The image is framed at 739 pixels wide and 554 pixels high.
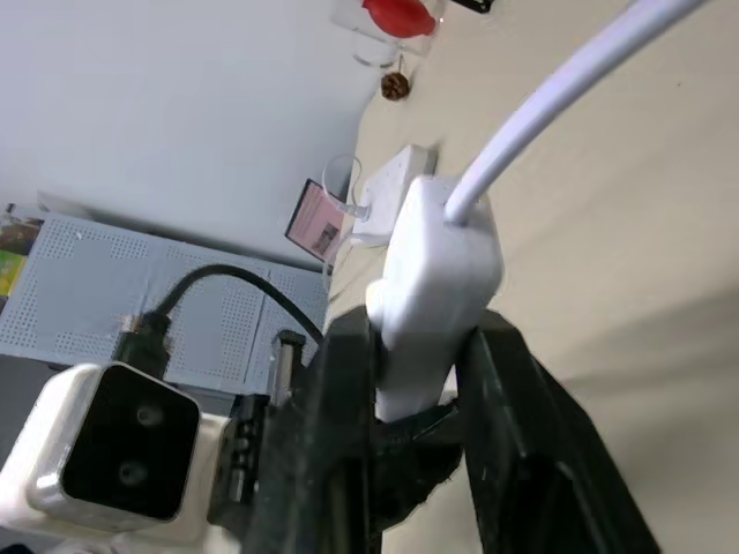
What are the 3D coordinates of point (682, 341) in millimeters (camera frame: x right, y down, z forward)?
(102, 21, 145)

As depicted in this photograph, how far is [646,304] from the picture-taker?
0.162 metres

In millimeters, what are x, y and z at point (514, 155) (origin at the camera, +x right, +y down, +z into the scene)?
(22, -18, 66)

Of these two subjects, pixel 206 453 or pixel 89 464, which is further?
pixel 206 453

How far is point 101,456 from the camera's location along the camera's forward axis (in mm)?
128

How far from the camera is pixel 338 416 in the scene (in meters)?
0.063

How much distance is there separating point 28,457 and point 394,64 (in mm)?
697

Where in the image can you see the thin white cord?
(553, 104)

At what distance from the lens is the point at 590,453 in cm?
6.2

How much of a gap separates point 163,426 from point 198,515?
0.035 metres

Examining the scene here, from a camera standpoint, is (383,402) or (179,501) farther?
(179,501)

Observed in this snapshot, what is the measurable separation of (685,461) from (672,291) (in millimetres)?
54

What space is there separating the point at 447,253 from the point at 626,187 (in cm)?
15.2

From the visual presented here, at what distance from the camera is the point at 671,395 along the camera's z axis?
0.472 ft

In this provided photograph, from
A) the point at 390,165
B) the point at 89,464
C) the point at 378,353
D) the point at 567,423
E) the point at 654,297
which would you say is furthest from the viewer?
the point at 390,165

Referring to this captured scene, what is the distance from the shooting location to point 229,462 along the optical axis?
15.9 centimetres

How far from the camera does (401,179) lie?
1.544ft

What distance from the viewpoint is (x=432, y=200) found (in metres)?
0.077
